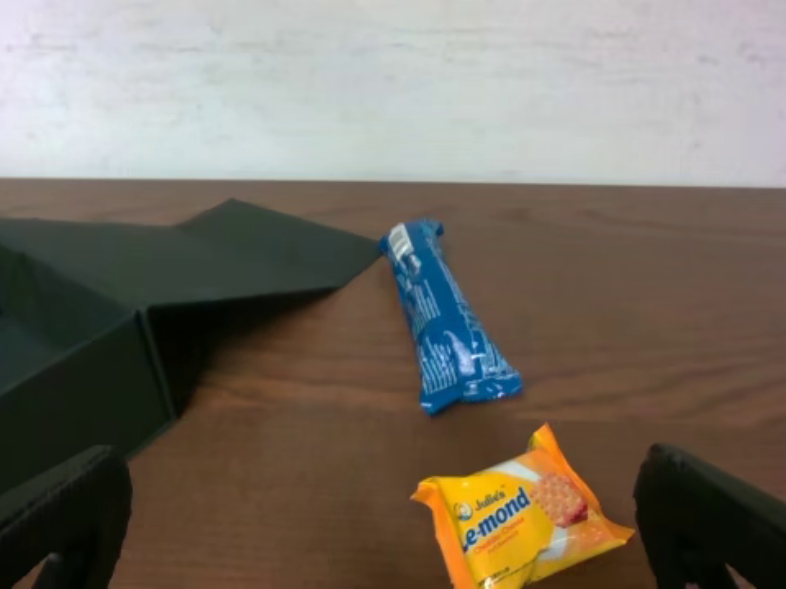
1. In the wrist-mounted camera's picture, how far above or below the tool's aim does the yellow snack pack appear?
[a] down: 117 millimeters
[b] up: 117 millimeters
[a] down: 117 millimeters
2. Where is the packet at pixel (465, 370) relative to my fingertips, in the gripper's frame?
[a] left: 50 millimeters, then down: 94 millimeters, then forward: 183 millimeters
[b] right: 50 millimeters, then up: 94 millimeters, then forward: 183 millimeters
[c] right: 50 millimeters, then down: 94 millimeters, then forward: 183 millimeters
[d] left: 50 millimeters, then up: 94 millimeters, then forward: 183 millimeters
[c] right: 50 millimeters, then down: 94 millimeters, then forward: 183 millimeters
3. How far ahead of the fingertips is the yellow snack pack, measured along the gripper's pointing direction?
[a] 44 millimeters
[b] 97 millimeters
[b] 97 millimeters
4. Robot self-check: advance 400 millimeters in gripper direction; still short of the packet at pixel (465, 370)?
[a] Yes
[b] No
[b] No
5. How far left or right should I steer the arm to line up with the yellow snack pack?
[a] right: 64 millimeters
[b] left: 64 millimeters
[a] right: 64 millimeters
